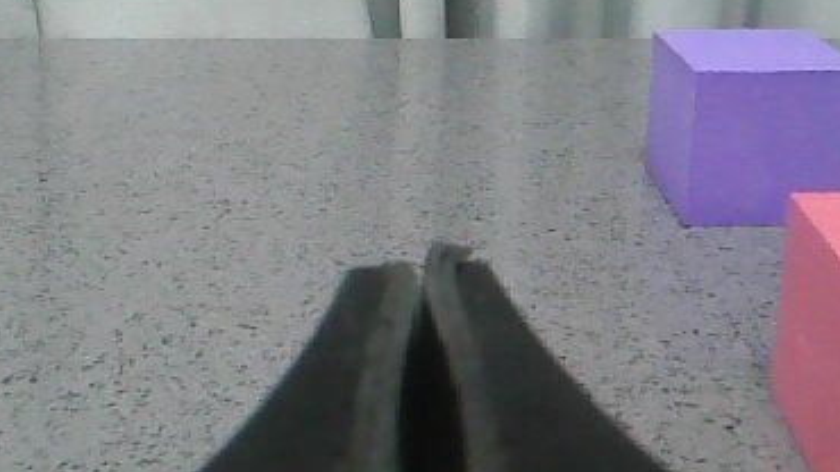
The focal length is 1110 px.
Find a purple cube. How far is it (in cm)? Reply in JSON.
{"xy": [754, 107], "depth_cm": 39.8}
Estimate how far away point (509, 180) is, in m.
0.455
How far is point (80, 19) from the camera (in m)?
0.676
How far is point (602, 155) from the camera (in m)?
0.483
